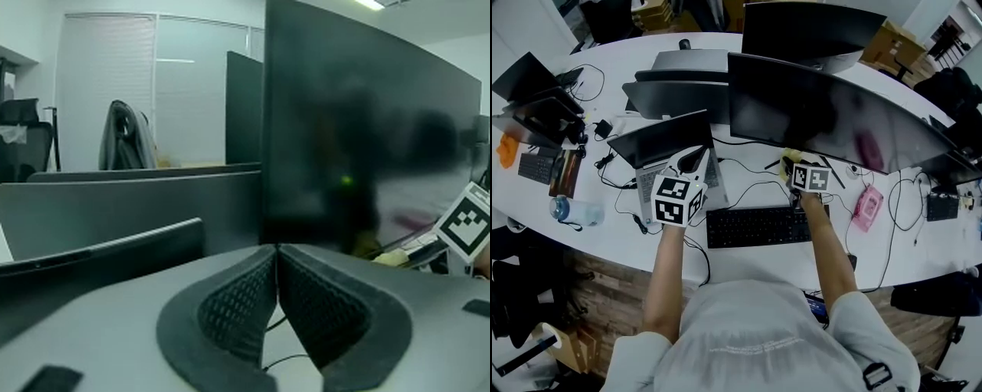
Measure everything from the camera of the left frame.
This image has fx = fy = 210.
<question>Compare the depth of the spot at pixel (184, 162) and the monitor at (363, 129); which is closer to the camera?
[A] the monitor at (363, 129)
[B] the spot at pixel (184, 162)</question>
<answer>[A] the monitor at (363, 129)</answer>
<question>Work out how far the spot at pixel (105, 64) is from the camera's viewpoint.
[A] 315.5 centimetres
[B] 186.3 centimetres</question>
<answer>[B] 186.3 centimetres</answer>
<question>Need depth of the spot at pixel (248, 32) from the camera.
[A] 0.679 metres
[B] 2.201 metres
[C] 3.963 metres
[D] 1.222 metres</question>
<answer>[B] 2.201 metres</answer>
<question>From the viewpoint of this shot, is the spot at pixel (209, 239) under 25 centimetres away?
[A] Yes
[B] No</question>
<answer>[B] No</answer>
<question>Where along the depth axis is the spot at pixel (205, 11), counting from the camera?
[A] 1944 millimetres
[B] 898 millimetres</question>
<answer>[A] 1944 millimetres</answer>
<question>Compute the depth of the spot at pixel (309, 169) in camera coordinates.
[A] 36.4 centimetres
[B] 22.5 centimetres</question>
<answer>[B] 22.5 centimetres</answer>
